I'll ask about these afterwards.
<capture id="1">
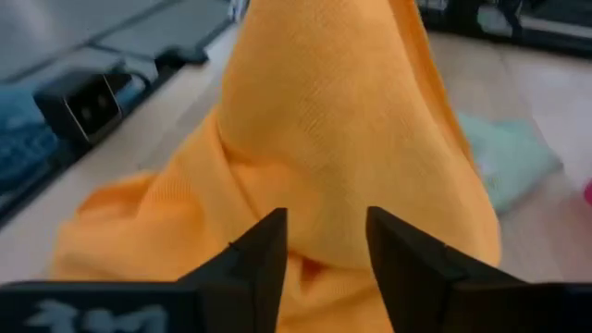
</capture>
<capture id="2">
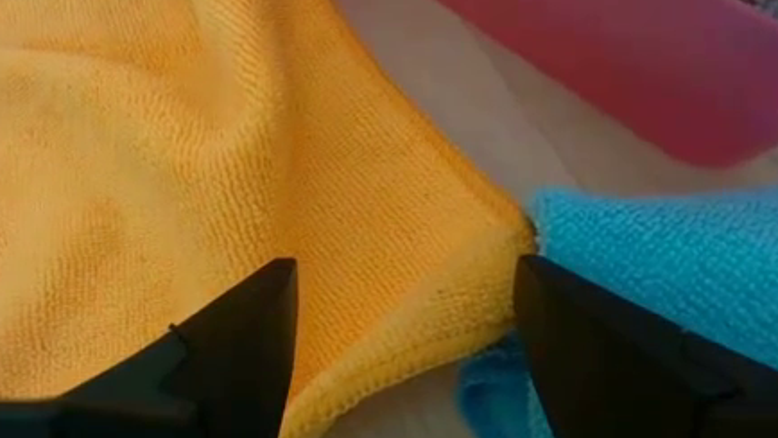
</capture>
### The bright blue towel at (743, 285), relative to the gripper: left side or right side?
right

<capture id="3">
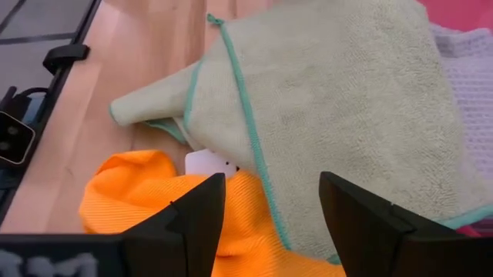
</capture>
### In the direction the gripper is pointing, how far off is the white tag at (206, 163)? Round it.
roughly 4 inches

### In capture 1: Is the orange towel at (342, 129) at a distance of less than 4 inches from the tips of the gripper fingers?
yes

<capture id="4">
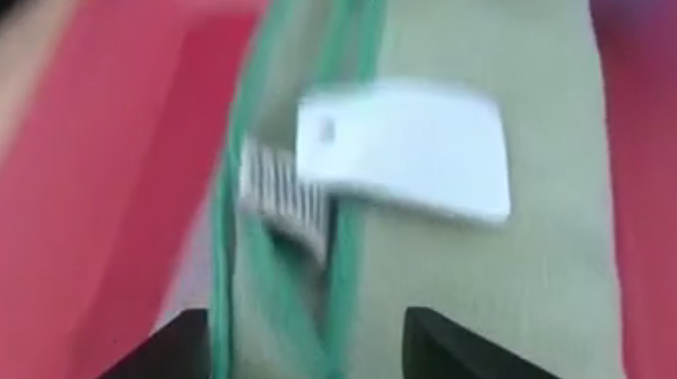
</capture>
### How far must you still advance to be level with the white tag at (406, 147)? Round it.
roughly 2 inches

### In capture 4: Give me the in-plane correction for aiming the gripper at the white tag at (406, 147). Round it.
1 inch to the right, 1 inch up

